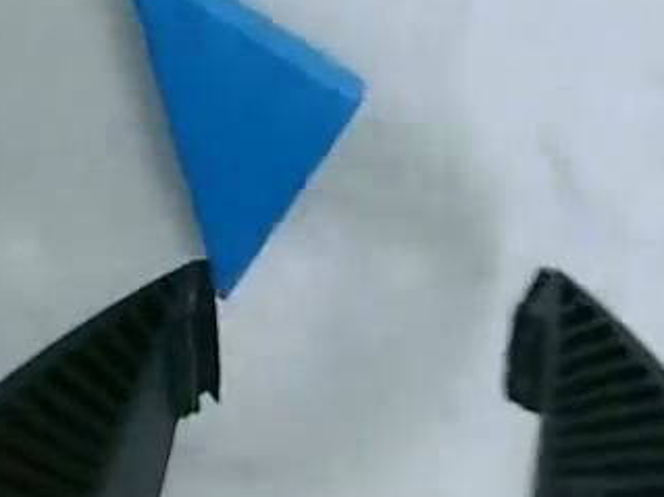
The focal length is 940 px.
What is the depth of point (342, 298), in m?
0.145
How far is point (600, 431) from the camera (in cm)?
9.5
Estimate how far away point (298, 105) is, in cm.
12.9
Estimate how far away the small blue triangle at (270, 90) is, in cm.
13.4
